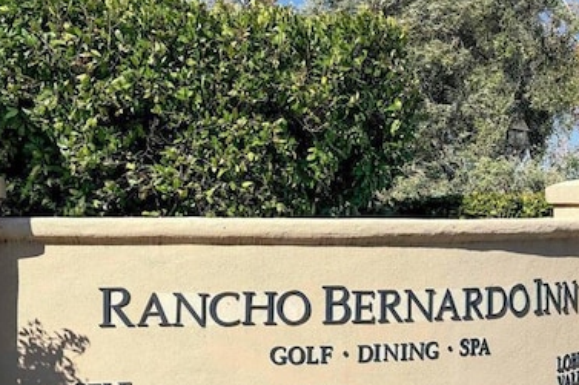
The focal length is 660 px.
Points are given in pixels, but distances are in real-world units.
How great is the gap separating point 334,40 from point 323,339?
2.37 m

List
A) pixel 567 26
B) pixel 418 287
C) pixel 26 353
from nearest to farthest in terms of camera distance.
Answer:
pixel 26 353 < pixel 418 287 < pixel 567 26

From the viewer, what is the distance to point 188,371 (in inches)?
149

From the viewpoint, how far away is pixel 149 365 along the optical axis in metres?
3.74

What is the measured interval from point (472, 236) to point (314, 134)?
4.81ft

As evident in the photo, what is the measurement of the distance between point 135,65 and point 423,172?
10983mm

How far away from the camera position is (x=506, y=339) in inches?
182

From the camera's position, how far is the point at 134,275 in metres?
3.74

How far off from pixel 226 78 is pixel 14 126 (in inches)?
60.4

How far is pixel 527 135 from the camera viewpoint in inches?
635

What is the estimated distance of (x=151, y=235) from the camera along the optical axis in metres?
3.75

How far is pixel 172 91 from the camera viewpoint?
464 centimetres

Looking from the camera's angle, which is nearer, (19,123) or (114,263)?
(114,263)

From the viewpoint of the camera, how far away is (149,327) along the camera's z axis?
12.3 ft

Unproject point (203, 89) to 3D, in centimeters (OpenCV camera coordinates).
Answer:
(-62, -74, 475)

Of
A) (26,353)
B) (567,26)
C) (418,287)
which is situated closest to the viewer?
(26,353)

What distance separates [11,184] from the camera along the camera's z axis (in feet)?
15.3

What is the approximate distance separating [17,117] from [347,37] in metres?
2.56

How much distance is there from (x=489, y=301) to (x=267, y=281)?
159 centimetres

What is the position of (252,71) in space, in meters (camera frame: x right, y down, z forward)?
(-0.27, -0.88, 4.86)

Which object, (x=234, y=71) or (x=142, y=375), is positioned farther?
(x=234, y=71)

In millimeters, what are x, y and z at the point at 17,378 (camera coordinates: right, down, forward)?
(-1529, 1045, 3585)

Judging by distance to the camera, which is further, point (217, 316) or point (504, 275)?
point (504, 275)
